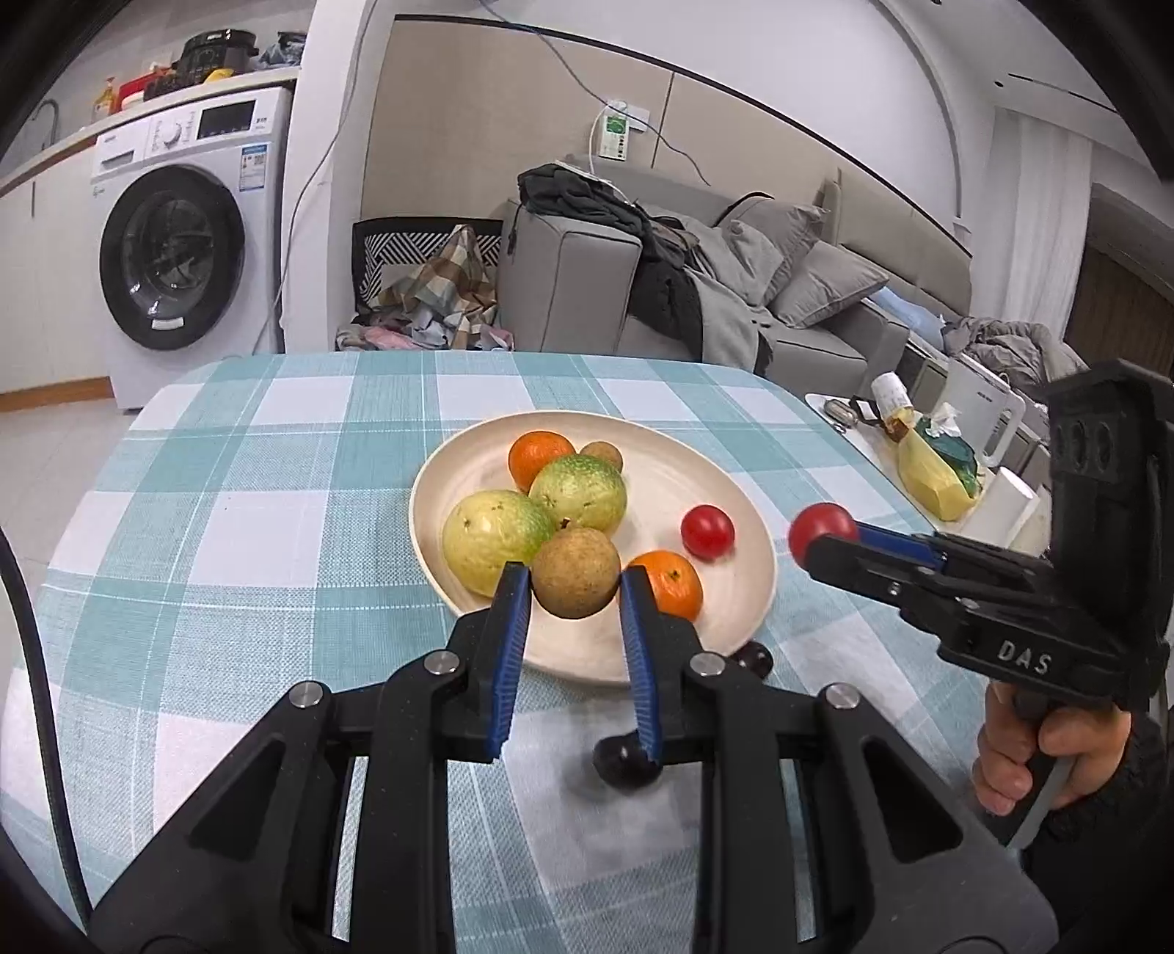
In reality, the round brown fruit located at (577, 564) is 23 mm wide.
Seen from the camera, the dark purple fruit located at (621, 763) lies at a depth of 131 mm.
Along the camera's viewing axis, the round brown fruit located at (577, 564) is 114 mm out.
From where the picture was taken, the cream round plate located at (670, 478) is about 298 mm away.
